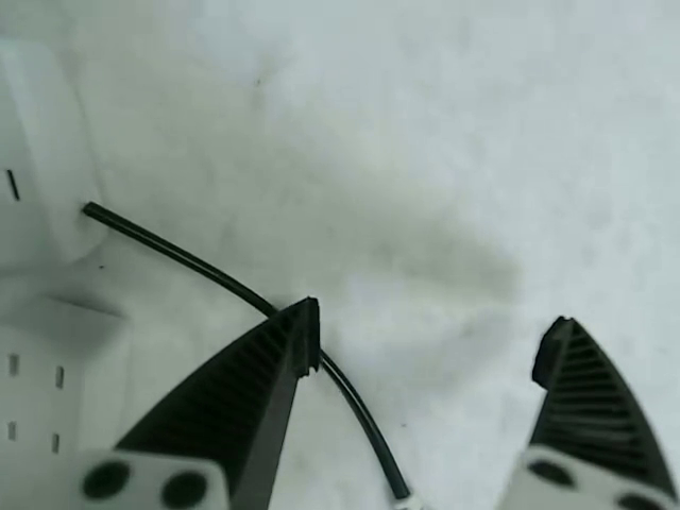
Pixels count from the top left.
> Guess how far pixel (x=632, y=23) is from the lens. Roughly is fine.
Approx. 13 cm.
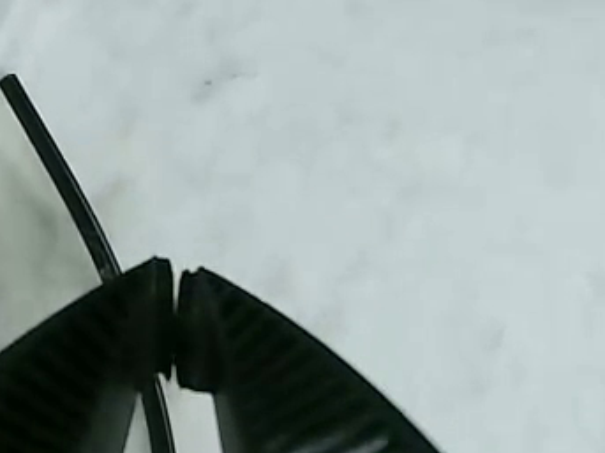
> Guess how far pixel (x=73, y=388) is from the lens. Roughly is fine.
Approx. 10 cm.
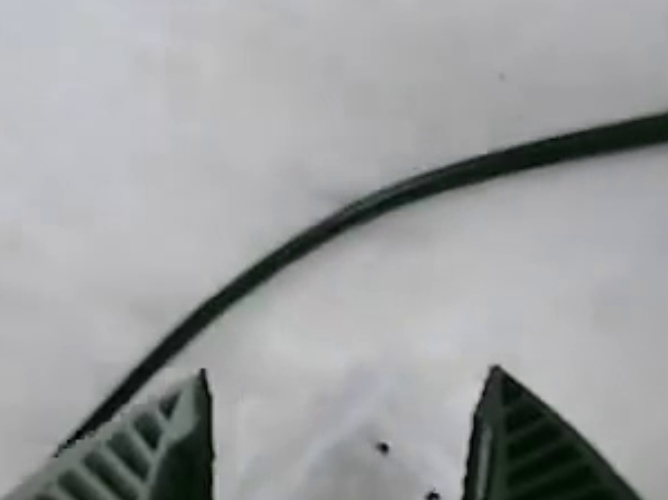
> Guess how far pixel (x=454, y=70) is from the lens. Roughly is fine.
Approx. 16 cm.
